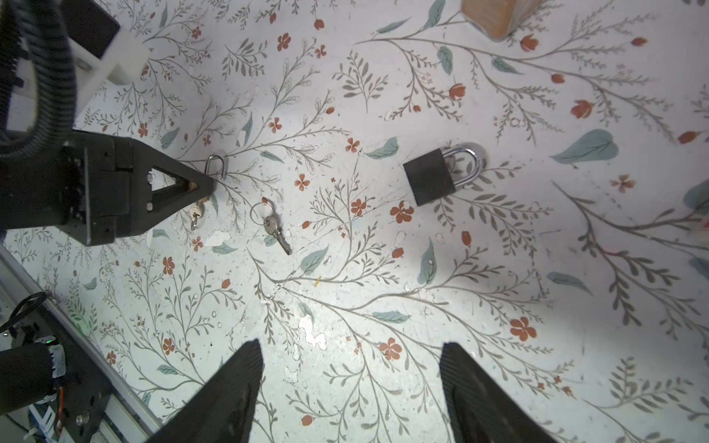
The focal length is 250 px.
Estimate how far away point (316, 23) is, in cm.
23.4
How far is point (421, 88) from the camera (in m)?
0.20
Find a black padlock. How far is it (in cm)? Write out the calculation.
Location: (429, 177)
Edges: (437, 149), (454, 191)
Size in pixels = sqrt((454 - 437)**2 + (191 - 149)**2) = 45 px
True size ~ 3.1 cm
Distance from the camera = focal length * true size / size in pixels = 250 * 3.1 / 45 = 17.2 cm
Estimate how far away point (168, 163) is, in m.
0.21
